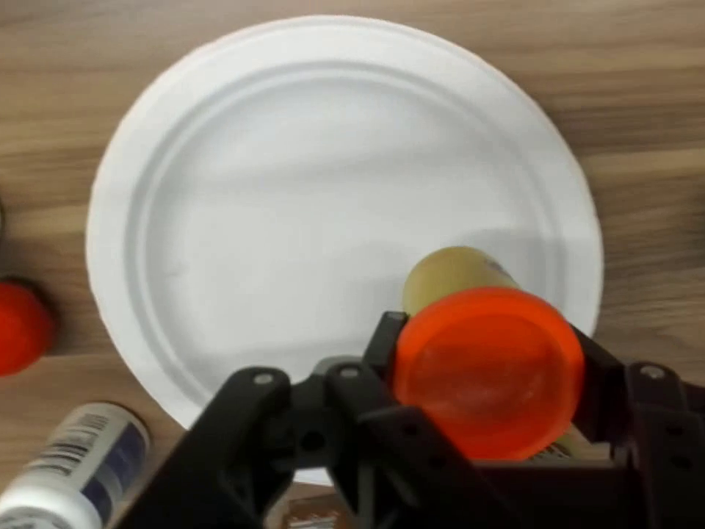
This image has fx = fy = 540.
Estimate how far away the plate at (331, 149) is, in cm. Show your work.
True size ≈ 20.4 cm
Edges: (86, 258), (566, 145)
Size in the image = √((566 − 86)² + (258 − 145)²) = 493 px
Depth = focal length × true size ÷ size in the image = 540 × 20.4 ÷ 493 = 22.3 cm
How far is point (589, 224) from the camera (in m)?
0.219
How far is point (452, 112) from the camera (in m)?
0.212
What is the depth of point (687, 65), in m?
0.206
